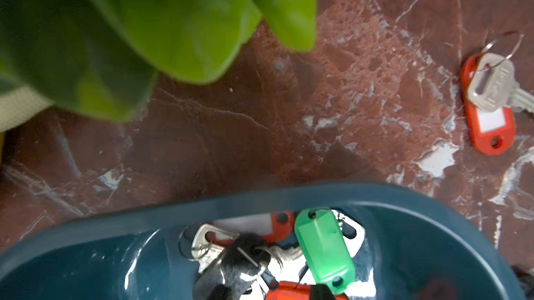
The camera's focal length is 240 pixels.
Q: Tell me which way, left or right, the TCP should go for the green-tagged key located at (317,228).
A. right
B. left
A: A.
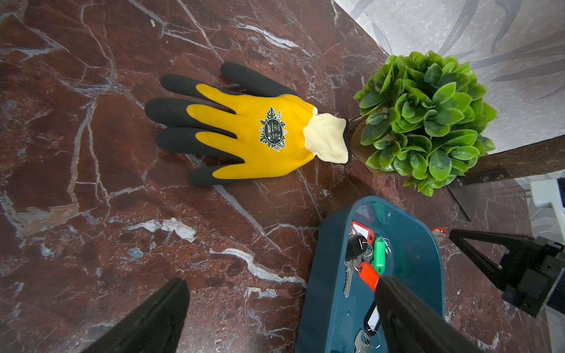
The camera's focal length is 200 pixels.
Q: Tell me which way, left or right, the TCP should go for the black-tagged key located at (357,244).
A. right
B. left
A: A.
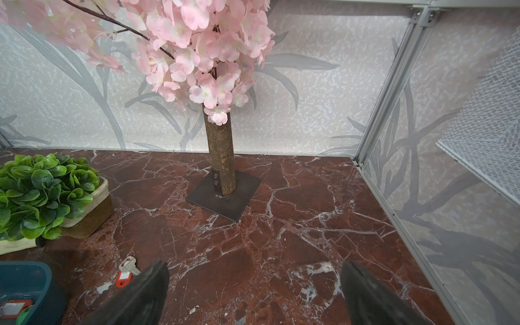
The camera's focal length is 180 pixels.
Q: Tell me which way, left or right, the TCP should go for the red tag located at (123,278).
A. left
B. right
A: A.
